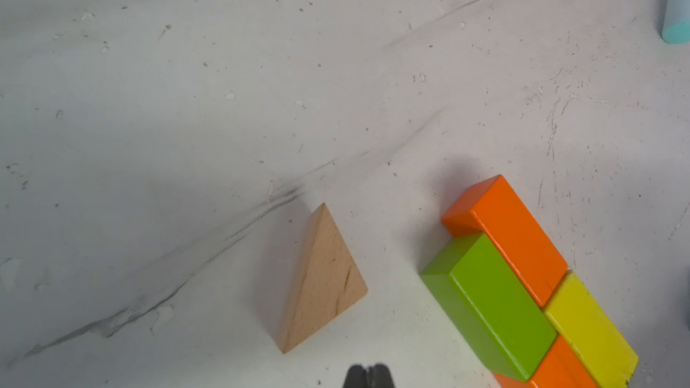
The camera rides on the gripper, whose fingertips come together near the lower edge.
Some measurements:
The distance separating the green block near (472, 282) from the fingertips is 90 mm.
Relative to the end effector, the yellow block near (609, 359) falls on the right.
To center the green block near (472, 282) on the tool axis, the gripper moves 47 mm right and 29 mm down.
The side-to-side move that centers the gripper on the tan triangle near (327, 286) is 18 mm left.
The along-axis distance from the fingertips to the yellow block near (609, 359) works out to 67 mm.
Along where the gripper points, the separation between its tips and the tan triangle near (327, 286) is 51 mm.
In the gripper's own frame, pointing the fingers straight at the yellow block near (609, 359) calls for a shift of 123 mm right and 75 mm down.
